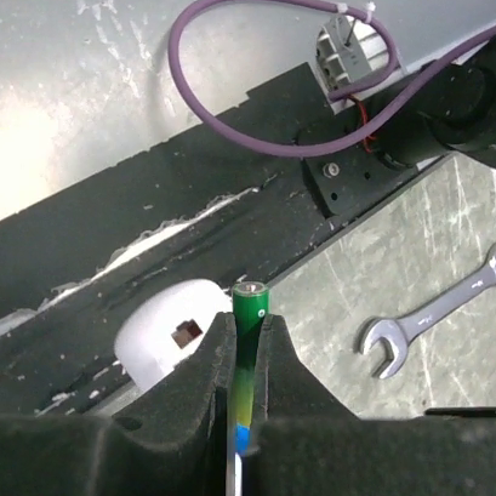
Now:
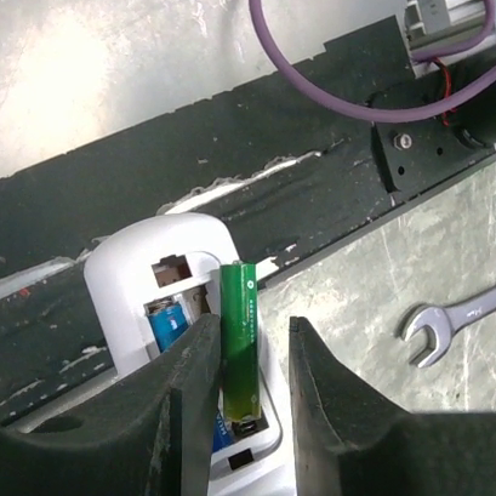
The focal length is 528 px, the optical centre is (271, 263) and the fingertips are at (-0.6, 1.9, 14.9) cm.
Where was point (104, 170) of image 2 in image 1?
[57, 224]
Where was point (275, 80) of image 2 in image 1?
[205, 129]
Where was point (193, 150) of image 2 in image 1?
[138, 198]
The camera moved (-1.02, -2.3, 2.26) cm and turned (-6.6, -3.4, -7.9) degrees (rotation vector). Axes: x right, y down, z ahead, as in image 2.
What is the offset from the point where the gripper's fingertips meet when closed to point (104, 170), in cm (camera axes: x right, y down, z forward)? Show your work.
Same point in image 1: (57, 224)
Lens distortion: small
Corrected for the turn = (57, 224) rotated by (6.6, 3.4, 7.9) degrees = (101, 137)
Parallax in y = 137 - 170 = -33 px
Pixels from centre = 137 - 263 = -126 px
Depth = (focal length * move down - pixels from centre * move ahead) / parallax = (528 * (-2.3) - (-126) * 2.26) / (-33) = (-1214.4 - (-284.76)) / (-33) = -929.64 / (-33) = 28.2 cm
Right of the camera = (x - centre x) * depth / focal length = (104 - 271) * 28.2 / 528 = -8.9 cm
Down from the camera = (y - centre y) * depth / focal length = (170 - 263) * 28.2 / 528 = -5.0 cm
Offset = (right, down, depth) - fingertips = (-8.9, -5.0, 28.2) - (-0.6, 1.9, 14.9) = (-8.3, -6.9, 13.3) cm
Would closing now pinch that exact spot? no
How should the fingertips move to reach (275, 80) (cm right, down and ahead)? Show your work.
Same point in image 1: (205, 129)
Lens distortion: small
Corrected for the turn = (205, 129) rotated by (6.6, 3.4, 7.9) degrees = (259, 57)
Parallax in y = 57 - 80 = -23 px
Pixels from centre = 57 - 263 = -206 px
Depth = (focal length * move down - pixels from centre * move ahead) / parallax = (528 * (-2.3) - (-206) * 2.26) / (-23) = (-1214.4 - (-465.56)) / (-23) = -748.84 / (-23) = 32.6 cm
Right of the camera = (x - centre x) * depth / focal length = (275 - 271) * 32.6 / 528 = 0.2 cm
Down from the camera = (y - centre y) * depth / focal length = (80 - 263) * 32.6 / 528 = -11.3 cm
Offset = (right, down, depth) - fingertips = (0.2, -11.3, 32.6) - (-0.6, 1.9, 14.9) = (0.8, -13.2, 17.7) cm
Would closing now pinch that exact spot? no
